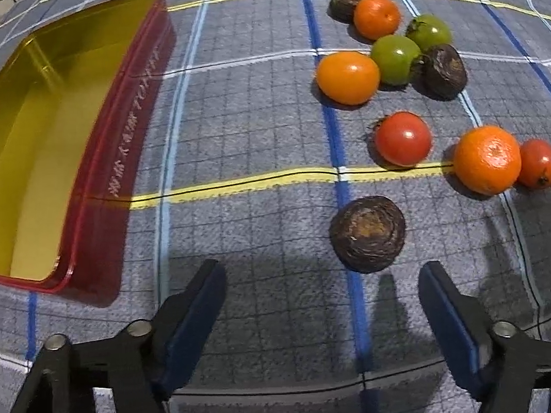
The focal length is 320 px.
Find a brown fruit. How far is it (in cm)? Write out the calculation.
Pixel: (368, 226)
Endpoints: (337, 255), (401, 212)
Apparent size = √((401 − 337)² + (255 − 212)²) = 77 px
Physical size ≈ 3.6 cm
Distance = focal length × physical size ÷ apparent size = 320 × 3.6 ÷ 77 = 15.0 cm
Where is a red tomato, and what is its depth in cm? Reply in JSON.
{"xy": [538, 163], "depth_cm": 15.7}
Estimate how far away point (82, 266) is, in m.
0.109
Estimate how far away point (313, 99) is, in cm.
20.3
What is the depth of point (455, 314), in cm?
7.8
